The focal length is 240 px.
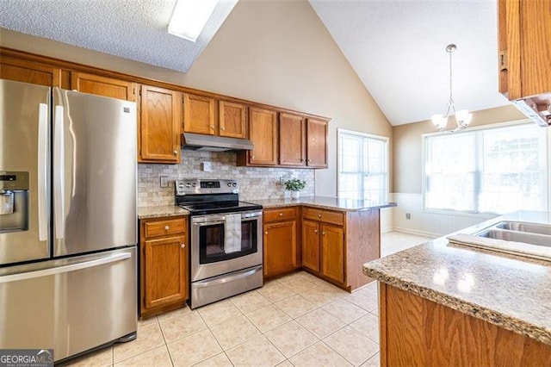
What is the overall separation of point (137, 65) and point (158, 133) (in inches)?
33.3

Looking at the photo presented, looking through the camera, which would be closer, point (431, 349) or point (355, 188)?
point (431, 349)

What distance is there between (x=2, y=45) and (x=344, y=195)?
4.73m

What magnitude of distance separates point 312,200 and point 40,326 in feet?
9.30

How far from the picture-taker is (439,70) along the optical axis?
407cm

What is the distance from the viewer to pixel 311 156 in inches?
145

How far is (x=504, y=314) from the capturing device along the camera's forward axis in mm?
603

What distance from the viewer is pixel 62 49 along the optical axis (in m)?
2.29

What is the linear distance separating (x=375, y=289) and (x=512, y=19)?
9.03ft

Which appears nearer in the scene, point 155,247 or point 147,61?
point 155,247

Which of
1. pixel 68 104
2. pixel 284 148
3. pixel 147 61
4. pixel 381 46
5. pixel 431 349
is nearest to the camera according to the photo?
pixel 431 349

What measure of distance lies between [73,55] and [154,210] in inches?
65.9

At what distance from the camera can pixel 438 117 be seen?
3.36 metres

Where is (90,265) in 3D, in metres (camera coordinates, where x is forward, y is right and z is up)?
(1.69, -1.29, -0.57)

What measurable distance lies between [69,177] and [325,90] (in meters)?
3.93

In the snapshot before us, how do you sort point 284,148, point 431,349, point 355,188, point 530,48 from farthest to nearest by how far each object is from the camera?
point 355,188 → point 284,148 → point 431,349 → point 530,48

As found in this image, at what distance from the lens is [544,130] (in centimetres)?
373

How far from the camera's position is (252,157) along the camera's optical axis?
3.09 meters

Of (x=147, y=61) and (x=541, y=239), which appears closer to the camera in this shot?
(x=541, y=239)

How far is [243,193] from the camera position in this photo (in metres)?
3.35

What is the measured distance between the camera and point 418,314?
0.80 meters

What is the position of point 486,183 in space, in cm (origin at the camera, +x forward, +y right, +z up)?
(438, 381, 1)

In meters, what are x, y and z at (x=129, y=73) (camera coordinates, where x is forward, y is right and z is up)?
(2.58, -1.55, 1.16)
